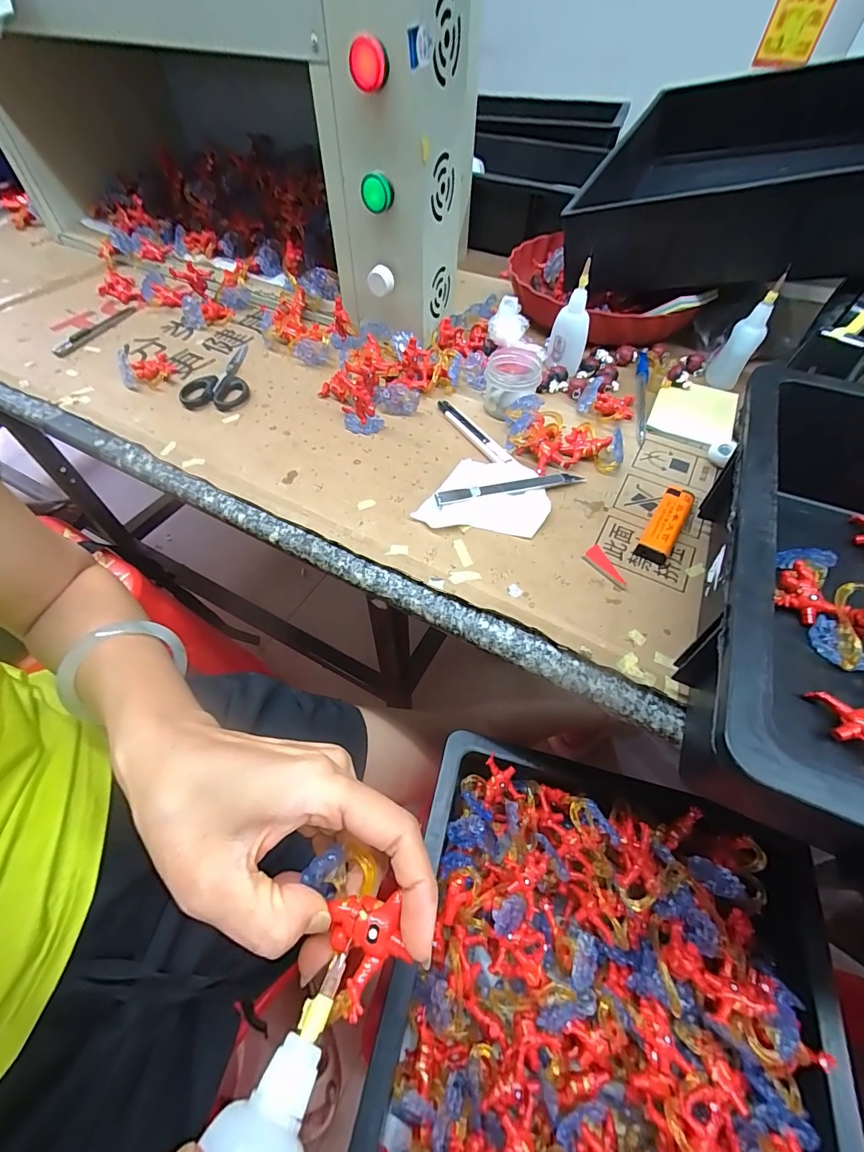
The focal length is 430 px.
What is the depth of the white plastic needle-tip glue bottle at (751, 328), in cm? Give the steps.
Opposite edges: (789, 267), (712, 387)
Real span across the line of sight ~ 14.2 cm
Span in the image = sqrt((789 - 712)**2 + (387 - 267)**2) = 143 px
Depth = focal length * real span / span in the image = 430 * 14.2 / 143 = 42.7 cm
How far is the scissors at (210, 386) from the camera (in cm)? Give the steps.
Opposite edges: (178, 397), (247, 349)
Real span across the line of sight ~ 8.9 cm
Span in the image = sqrt((247 - 178)**2 + (397 - 349)**2) = 84 px
Depth = focal length * real span / span in the image = 430 * 8.9 / 84 = 45.6 cm
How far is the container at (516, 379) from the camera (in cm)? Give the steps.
Opposite edges: (503, 347), (503, 420)
Real span across the line of sight ~ 7.1 cm
Span in the image = 420 - 347 = 73 px
Depth = focal length * real span / span in the image = 430 * 7.1 / 73 = 41.8 cm
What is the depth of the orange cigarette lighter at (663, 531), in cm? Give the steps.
Opposite edges: (682, 489), (649, 561)
Real span across the line of sight ~ 6.4 cm
Span in the image = sqrt((682 - 649)**2 + (561 - 489)**2) = 79 px
Depth = focal length * real span / span in the image = 430 * 6.4 / 79 = 34.8 cm
